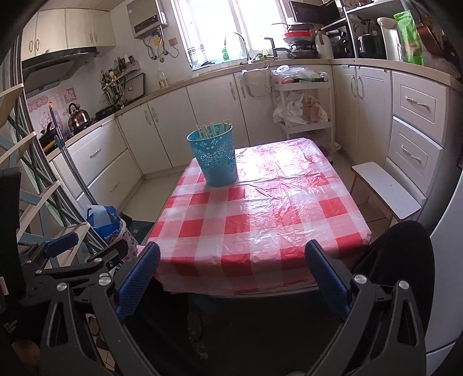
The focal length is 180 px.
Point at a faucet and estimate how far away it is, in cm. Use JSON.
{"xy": [246, 56], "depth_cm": 133.6}
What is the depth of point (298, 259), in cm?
28.6
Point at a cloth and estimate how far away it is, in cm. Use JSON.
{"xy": [237, 238], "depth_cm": 35.7}
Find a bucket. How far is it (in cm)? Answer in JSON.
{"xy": [214, 153], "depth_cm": 45.3}
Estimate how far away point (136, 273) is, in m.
0.080
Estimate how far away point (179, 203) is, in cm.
50.3
